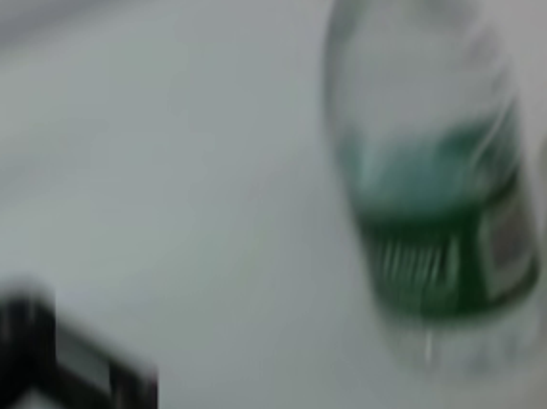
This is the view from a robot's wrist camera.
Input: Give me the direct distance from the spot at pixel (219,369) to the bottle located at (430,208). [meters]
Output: 0.125
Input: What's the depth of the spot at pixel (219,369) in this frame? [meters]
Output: 0.457
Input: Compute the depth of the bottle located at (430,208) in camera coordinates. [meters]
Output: 0.375
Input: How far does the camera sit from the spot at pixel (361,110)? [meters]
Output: 0.372
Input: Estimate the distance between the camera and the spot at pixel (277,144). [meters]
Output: 0.588
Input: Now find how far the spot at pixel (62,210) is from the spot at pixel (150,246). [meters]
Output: 0.071
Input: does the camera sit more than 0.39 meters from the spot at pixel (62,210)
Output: Yes.
